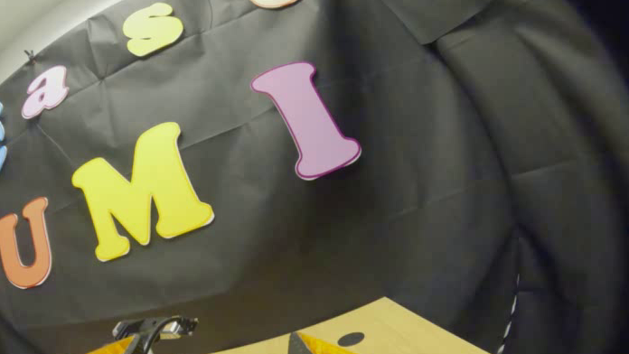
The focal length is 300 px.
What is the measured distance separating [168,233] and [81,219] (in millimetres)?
268

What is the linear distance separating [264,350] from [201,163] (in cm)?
49.5

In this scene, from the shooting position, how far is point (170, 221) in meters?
0.578

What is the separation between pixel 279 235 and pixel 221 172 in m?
0.202

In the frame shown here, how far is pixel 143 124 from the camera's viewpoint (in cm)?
65.6

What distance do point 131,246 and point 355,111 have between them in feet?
2.068

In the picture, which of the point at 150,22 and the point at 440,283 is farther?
the point at 150,22

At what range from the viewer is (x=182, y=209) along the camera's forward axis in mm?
588

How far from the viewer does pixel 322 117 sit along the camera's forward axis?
0.638 meters

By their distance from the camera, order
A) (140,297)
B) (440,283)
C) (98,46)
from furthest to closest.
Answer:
1. (98,46)
2. (440,283)
3. (140,297)

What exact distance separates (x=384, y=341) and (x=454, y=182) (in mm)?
409

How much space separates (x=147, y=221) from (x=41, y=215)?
0.382 metres

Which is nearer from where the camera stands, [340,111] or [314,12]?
[340,111]

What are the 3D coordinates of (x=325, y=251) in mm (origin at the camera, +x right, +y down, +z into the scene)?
(29, 174, 594)

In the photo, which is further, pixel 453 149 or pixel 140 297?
pixel 453 149

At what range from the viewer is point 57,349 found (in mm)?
413

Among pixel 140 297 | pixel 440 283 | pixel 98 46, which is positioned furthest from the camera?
pixel 98 46

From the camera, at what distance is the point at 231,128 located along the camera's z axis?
0.649m

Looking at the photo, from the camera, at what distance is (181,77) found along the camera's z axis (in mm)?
704

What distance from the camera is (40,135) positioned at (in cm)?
61.2

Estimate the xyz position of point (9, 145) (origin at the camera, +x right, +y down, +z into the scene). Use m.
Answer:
(-1.036, -0.181, 0.588)

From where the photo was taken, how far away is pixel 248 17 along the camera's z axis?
770 mm

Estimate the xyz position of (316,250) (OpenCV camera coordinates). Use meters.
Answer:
(0.010, 0.172, 0.592)
